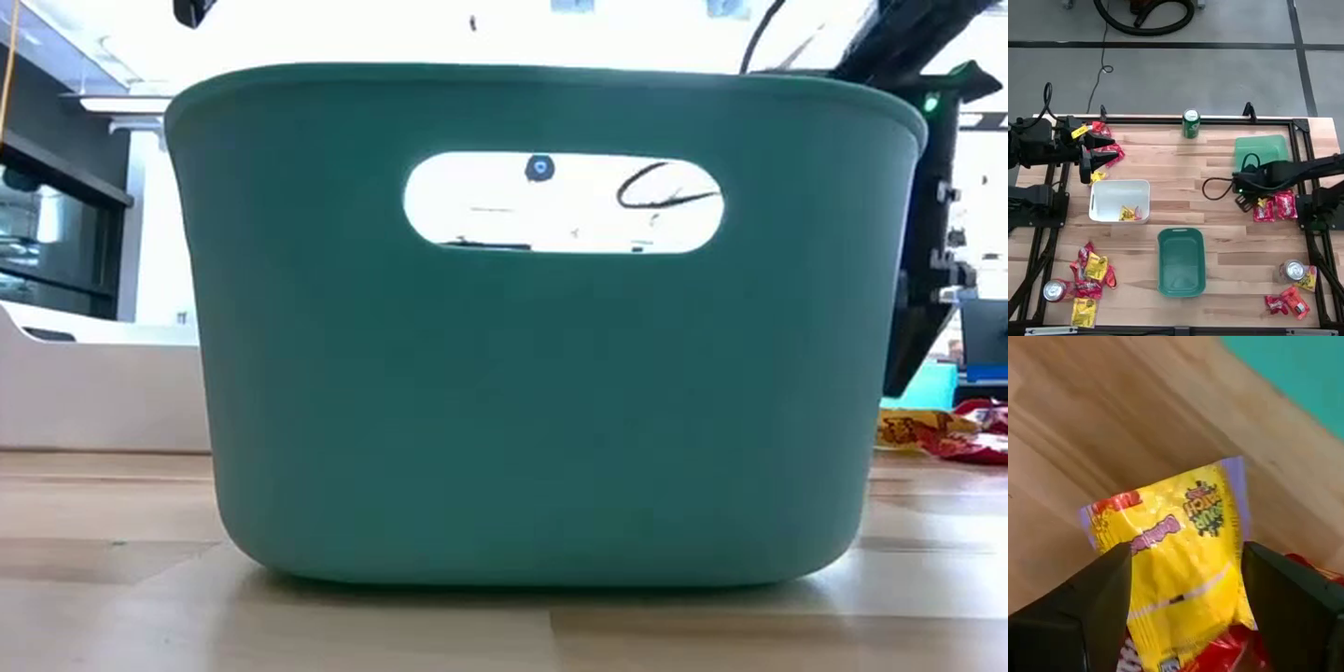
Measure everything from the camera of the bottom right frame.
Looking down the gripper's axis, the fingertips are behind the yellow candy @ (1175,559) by 1.0 centimetres.
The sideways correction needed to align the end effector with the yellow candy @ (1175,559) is 0.5 centimetres left.
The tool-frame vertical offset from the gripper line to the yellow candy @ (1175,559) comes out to 0.8 centimetres down.
